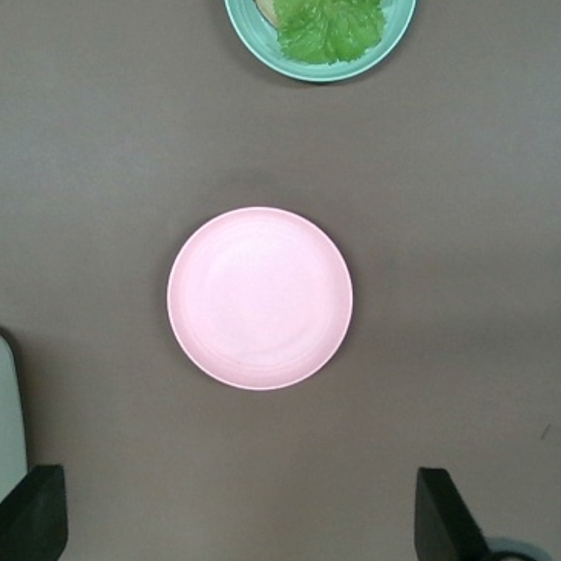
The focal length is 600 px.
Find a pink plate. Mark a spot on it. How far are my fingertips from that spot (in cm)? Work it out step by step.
Where the fingertips would meet: at (240, 504), depth ≈ 16.4 cm
Pink plate: at (261, 281), depth ≈ 65.9 cm
Forward = object depth - fingertip depth = 65.9 - 16.4 = 49.5 cm
Right of the fingertips ≈ -0.8 cm
Down from the fingertips ≈ -6.0 cm
Distance = sqrt(forward^2 + right^2 + down^2) = sqrt(49.5^2 + (-0.8)^2 + (-6.0)^2) = 49.9 cm
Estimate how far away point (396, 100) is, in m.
0.639
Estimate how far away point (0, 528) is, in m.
0.119
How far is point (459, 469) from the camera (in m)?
0.697
